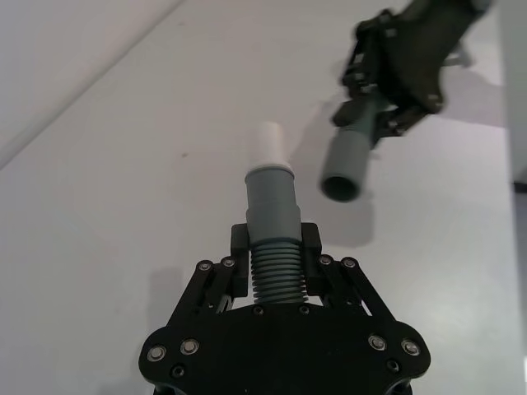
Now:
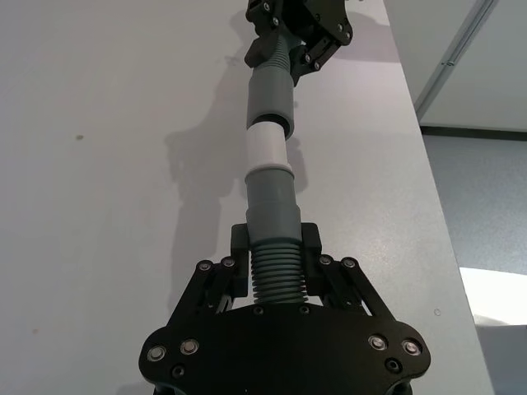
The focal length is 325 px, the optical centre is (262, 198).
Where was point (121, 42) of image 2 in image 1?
[232, 78]
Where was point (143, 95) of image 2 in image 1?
[240, 128]
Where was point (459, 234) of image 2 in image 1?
out of view
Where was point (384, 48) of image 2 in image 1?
[489, 109]
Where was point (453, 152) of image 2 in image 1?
out of view
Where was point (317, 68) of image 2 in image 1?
[399, 134]
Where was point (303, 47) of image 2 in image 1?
[389, 113]
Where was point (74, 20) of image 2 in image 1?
[199, 56]
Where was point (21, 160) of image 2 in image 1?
[135, 168]
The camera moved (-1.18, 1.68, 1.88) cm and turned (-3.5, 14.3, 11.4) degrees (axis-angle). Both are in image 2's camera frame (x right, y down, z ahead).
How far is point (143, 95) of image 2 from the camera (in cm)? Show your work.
Match in image 1: (240, 128)
Lens distortion: small
Without the rotation = (240, 128) rotated by (3.5, -14.3, -11.4) degrees = (138, 117)
Parallax in y = 117 - 95 = 22 px
Pixels from centre = 117 - 198 = -81 px
Depth = (focal length * move down - pixels from centre * move ahead) / parallax = (325 * 1.68 - (-81) * 1.88) / 22 = (546 - (-152.28)) / 22 = 698.28 / 22 = 31.7 cm
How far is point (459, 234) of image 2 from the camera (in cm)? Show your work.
Match in image 1: out of view, so can't triangulate
Depth: about 111.5 cm
